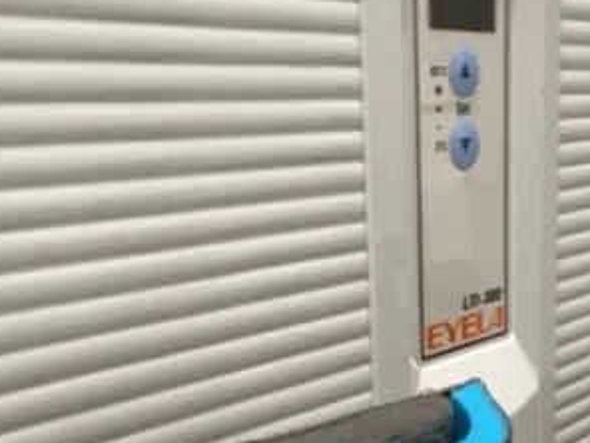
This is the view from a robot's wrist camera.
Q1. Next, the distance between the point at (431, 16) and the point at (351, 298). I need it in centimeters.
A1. 7.4cm

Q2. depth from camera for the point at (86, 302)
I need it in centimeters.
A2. 17.3cm

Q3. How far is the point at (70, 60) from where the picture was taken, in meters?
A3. 0.169m

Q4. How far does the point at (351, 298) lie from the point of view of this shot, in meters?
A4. 0.216m

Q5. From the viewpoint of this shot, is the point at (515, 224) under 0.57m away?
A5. yes

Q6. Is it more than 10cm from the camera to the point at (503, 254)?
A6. yes

